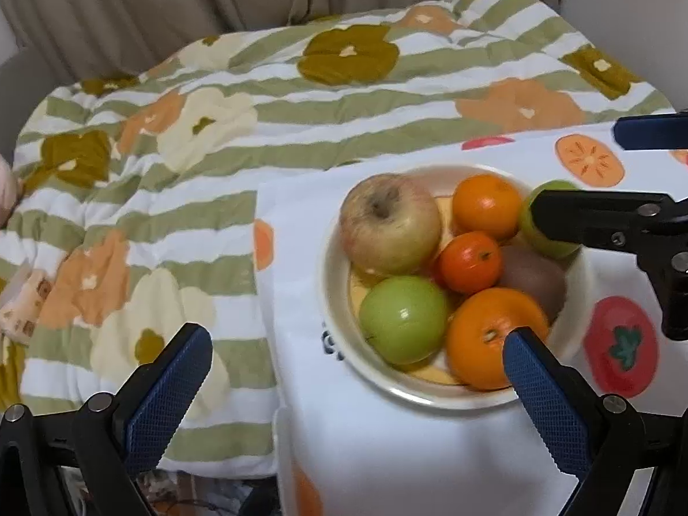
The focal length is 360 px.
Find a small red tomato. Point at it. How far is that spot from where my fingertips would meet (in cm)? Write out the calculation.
Where the fingertips would meet: pixel (358, 319), depth ≈ 13.1 cm
Small red tomato: pixel (471, 260), depth ≈ 20.3 cm
Ahead = object depth − fingertip depth = 20.3 − 13.1 = 7.2 cm
Right of the fingertips ≈ 6.7 cm
Down from the fingertips ≈ -1.5 cm
Total distance = √(ahead² + right² + down²) = √(7.2² + 6.7² + (-1.5)²) = 9.9 cm
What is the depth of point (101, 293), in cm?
50.9
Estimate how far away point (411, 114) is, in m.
0.678
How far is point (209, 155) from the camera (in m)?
0.691
